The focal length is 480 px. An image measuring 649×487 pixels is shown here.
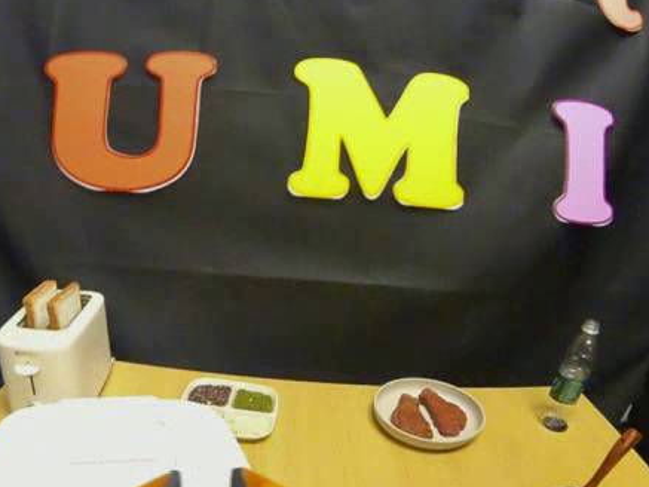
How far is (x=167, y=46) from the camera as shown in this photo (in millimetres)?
752

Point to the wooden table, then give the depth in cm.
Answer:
(343, 443), 63.2 cm

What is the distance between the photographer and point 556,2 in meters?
0.81

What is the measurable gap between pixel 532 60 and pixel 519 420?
0.78 meters

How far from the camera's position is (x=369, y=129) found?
84.5 centimetres

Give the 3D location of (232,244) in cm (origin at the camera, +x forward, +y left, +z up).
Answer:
(83.9, 16.4, -0.1)

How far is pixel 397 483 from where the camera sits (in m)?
0.55

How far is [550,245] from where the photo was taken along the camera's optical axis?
0.90 m

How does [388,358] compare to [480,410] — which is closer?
[480,410]

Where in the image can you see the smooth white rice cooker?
(83, 472)

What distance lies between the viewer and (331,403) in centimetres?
74.5

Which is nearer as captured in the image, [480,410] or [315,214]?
[480,410]

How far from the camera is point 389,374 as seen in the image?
93.7 cm

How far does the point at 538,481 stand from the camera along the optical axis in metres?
0.56

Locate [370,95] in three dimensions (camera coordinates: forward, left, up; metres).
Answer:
(0.834, -0.094, 0.305)

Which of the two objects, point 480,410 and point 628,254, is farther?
point 628,254

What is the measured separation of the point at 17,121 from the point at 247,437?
736 millimetres

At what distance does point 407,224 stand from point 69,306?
2.009 ft

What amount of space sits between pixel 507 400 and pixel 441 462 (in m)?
0.27
